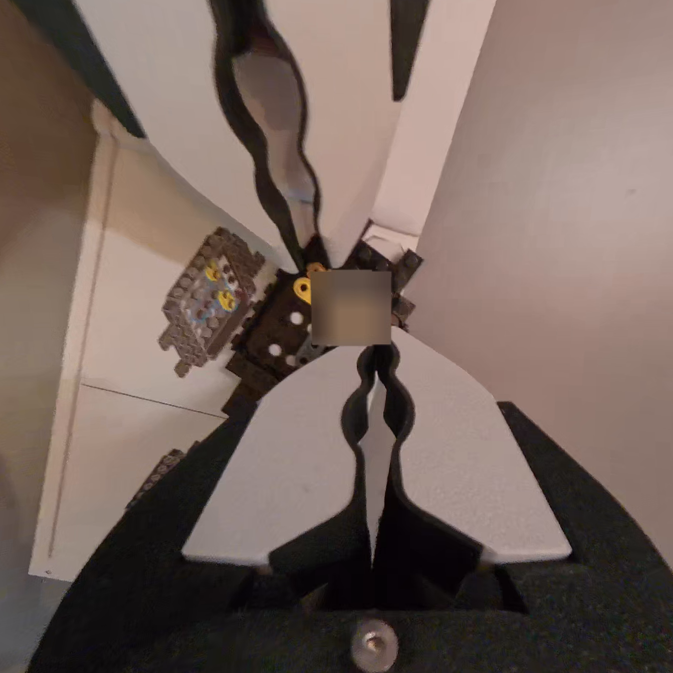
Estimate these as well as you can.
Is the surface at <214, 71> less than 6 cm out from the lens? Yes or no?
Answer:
no
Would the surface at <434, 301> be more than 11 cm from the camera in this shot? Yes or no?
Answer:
yes
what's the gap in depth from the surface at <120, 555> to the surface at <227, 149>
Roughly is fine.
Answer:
5 cm
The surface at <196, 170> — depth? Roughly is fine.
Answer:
12 cm
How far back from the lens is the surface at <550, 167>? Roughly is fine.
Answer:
16 cm
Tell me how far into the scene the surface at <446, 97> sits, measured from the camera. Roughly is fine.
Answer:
16 cm
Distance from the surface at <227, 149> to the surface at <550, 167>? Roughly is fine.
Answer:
13 cm
